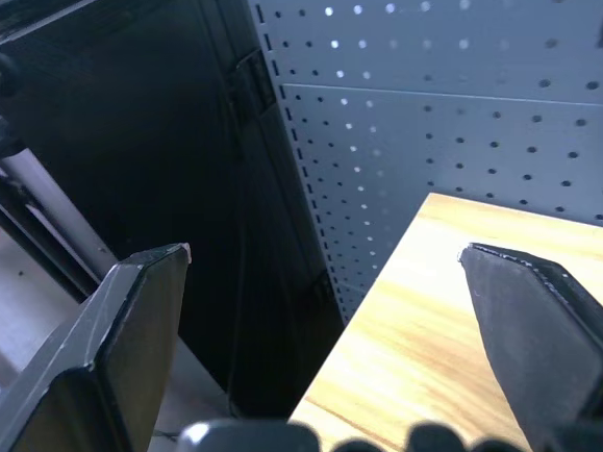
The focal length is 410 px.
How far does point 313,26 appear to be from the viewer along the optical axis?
36.4 centimetres

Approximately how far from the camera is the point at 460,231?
0.341 metres

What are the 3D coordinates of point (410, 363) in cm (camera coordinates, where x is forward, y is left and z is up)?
(27.1, -7.1, -9.0)

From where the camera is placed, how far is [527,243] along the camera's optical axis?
1.031ft

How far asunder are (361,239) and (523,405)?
0.466 metres

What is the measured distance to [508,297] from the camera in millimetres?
86

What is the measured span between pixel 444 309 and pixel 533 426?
22.5 cm

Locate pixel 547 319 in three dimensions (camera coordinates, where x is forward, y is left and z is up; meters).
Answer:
(0.073, -0.044, -0.017)

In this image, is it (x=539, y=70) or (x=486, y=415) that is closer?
(x=486, y=415)

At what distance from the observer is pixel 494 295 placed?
0.091 m

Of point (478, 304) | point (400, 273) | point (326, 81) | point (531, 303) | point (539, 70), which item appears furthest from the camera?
point (326, 81)

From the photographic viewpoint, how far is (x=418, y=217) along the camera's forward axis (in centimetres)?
37.0

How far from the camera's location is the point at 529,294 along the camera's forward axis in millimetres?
78

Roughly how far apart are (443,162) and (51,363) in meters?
0.360

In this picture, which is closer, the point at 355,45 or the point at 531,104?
the point at 531,104

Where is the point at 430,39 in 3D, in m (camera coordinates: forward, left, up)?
(0.308, -0.097, 0.141)

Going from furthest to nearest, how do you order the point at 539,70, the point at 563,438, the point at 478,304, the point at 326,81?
1. the point at 326,81
2. the point at 539,70
3. the point at 478,304
4. the point at 563,438

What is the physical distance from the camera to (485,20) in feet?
0.903

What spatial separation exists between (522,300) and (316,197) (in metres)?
0.476

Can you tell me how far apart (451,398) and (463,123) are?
208mm

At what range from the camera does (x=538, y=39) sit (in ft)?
0.861

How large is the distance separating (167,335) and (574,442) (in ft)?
0.232

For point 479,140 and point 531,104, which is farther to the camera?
point 479,140
